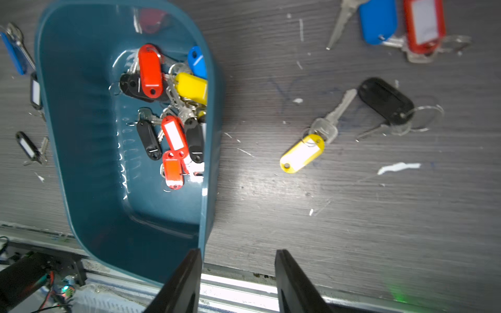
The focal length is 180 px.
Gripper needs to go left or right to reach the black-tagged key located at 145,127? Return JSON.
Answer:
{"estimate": "left"}
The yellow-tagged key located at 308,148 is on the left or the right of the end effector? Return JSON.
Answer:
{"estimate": "right"}
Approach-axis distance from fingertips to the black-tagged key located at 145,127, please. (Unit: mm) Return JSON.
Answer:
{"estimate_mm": 134}
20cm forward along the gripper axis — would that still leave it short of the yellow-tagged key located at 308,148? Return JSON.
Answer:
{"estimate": false}
